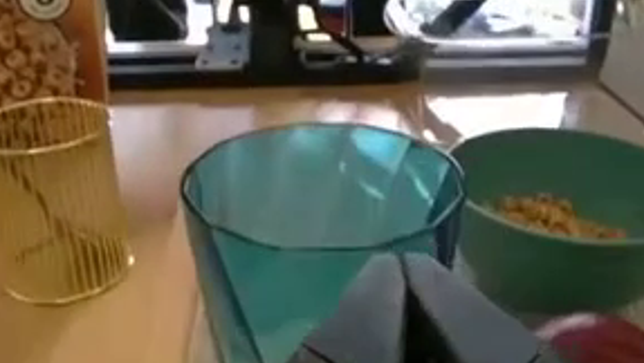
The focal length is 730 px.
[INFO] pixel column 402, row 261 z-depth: 10cm.
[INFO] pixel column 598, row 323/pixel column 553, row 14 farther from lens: Pixel column 553, row 14.
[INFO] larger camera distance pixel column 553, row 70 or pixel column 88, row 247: Pixel column 553, row 70.
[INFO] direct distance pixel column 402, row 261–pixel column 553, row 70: 73cm.
